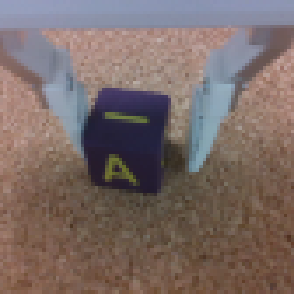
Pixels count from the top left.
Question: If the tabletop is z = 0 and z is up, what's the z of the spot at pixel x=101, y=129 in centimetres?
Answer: 3.6 cm

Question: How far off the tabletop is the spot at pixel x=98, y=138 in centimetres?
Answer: 3.5 cm

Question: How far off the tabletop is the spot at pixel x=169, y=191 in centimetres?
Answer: 0.0 cm

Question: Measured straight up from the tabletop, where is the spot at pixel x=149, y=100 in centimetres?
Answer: 3.7 cm

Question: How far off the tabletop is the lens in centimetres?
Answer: 15.9 cm

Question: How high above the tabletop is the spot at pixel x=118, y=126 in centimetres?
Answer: 3.6 cm

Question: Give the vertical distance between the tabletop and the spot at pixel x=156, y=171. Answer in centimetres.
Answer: 2.1 cm

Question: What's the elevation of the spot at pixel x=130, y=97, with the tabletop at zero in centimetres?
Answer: 3.7 cm

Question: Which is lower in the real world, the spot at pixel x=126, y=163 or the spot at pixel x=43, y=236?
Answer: the spot at pixel x=43, y=236

